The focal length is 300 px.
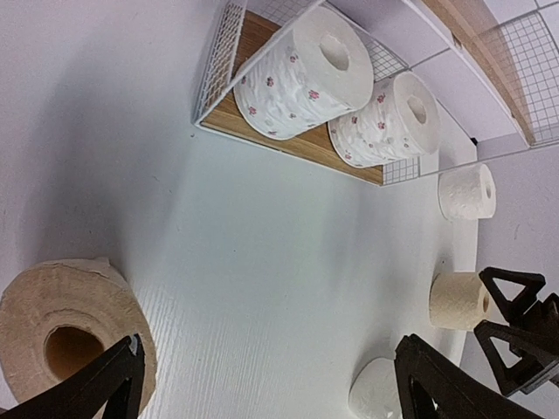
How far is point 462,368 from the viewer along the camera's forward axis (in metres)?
0.598

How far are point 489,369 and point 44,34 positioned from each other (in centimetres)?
106.0

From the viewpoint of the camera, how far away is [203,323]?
0.932 ft

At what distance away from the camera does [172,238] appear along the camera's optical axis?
0.279 meters

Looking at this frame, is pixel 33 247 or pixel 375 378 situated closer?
pixel 33 247

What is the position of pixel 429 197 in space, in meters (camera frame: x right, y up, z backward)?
(0.316, 0.014, -0.539)

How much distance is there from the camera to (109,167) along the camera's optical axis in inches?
10.00

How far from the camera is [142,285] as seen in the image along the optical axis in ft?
0.845

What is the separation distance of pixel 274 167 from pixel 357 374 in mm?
332

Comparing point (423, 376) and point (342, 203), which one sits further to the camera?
point (342, 203)

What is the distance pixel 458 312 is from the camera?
448mm

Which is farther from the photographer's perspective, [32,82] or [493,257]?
[493,257]

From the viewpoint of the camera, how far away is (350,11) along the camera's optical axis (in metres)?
0.489

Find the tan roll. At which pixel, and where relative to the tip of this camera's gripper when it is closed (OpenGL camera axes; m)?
(458, 299), offset (0.344, -0.122, -0.358)

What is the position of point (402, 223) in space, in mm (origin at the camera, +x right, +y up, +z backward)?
(224, -31, -476)

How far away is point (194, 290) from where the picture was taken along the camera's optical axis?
0.284 meters

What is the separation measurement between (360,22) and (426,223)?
0.425 metres

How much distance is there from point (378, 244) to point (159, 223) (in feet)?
1.055
